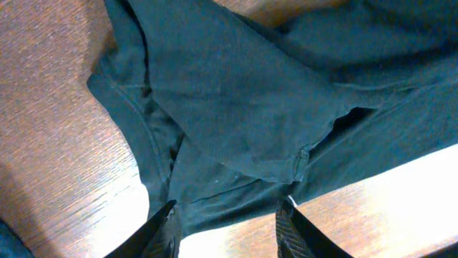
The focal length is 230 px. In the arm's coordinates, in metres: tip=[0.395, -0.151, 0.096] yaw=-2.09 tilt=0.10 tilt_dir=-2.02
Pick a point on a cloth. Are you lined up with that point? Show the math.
Cloth: pixel (262, 114)
Where the gripper would land: (216, 115)
Offset right in the image ≈ 0.038 m
Offset up in the image ≈ 0.000 m
Image right, in the arm's axes = (cos(yaw), sin(yaw)) = (cos(-2.09), sin(-2.09)) = (-0.496, -0.868)
Image up, in the arm's axes = (-sin(yaw), cos(yaw)) = (0.868, -0.496)
Move = offset right × image right + offset up × image up = 0.038 × (-0.496, -0.868) + 0.000 × (0.868, -0.496) = (-0.019, -0.033) m
New position = tip + move = (0.395, -0.151) + (-0.019, -0.033) = (0.376, -0.184) m
Distance to move = √((-0.019)² + (-0.033)²) = 0.038 m
Lined up (within 0.02 m)? 0.038 ≥ 0.02, so no
